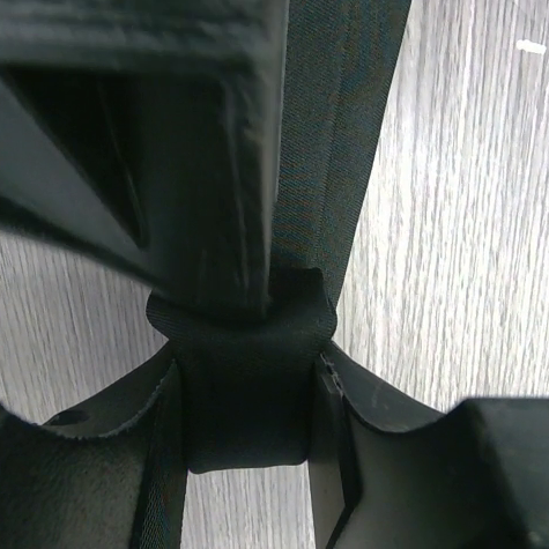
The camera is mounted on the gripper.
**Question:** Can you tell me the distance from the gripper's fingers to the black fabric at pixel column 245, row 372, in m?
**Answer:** 0.037

